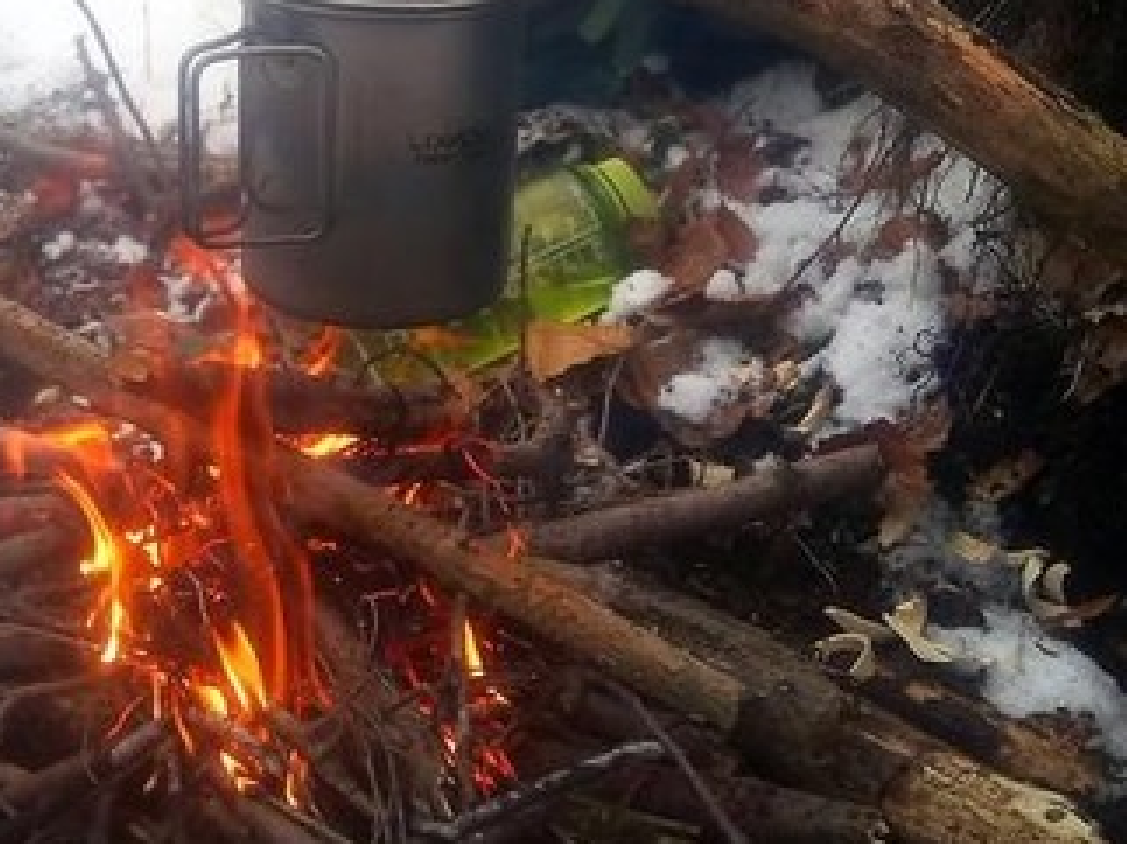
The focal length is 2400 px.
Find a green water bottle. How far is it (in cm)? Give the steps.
Location: (558, 253)
Edge pixels: (467, 369), (631, 166)
Size in the image = sqrt((631 - 467)^2 + (369 - 166)^2) = 261 px
Actual size ≈ 10.4 cm
Distance from the camera = focal length * actual size / size in the image = 2400 * 10.4 / 261 = 95.6 cm
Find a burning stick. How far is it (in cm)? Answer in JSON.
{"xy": [694, 677], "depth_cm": 72.2}
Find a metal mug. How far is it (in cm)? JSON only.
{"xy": [369, 127], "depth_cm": 82.5}
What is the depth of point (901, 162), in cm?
89.0
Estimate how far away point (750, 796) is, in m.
0.71
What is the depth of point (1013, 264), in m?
0.86
